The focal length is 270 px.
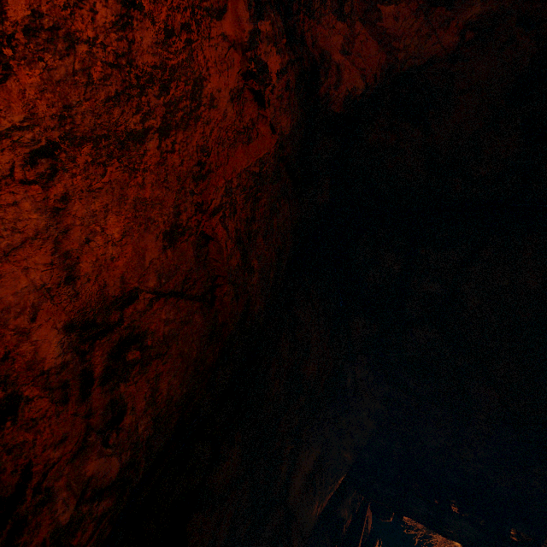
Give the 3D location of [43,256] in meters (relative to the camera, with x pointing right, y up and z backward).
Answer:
(-0.76, 0.06, -0.90)

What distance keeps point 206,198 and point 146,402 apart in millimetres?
1017

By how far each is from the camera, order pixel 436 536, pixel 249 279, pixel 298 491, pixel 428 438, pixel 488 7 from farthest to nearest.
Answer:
pixel 436 536, pixel 428 438, pixel 298 491, pixel 488 7, pixel 249 279

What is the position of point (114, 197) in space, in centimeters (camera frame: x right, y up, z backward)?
(-64, 30, -110)

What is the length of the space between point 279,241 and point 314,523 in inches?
156

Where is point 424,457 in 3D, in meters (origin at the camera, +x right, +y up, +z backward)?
(2.61, -3.19, -4.73)

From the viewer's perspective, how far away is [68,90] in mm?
987

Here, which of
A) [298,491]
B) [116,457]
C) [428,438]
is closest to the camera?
[116,457]

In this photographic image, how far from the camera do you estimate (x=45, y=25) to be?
92 centimetres

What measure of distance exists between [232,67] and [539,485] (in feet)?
21.0

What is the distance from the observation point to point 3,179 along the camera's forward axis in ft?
2.86

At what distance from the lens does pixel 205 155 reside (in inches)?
58.1

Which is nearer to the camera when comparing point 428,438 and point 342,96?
point 342,96

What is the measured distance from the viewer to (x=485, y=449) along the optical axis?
13.9 ft

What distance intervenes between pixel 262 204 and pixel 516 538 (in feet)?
19.1

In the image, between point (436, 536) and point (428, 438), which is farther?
point (436, 536)

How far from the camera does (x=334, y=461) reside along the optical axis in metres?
4.13

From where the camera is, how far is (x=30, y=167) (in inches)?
36.2

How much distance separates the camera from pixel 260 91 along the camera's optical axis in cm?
173

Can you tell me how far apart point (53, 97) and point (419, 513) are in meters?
6.15

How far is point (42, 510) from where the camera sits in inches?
30.3

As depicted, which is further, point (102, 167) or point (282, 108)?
point (282, 108)

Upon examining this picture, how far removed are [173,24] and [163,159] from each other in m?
0.62
